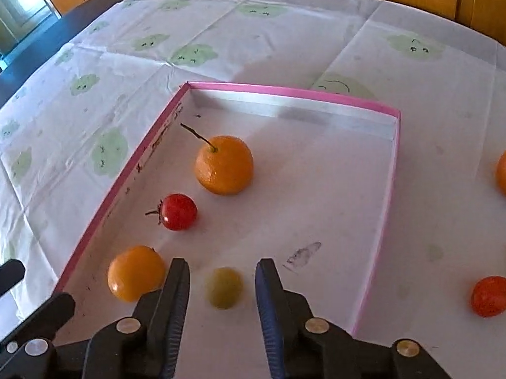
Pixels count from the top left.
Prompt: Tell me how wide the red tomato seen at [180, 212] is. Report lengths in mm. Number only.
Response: 27

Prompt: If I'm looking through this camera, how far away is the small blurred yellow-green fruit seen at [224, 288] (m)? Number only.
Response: 0.178

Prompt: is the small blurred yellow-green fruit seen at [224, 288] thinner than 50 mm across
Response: yes

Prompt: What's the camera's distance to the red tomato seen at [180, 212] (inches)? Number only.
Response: 8.0

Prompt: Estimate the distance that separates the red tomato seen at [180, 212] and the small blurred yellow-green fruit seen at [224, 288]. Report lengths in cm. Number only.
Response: 5.8

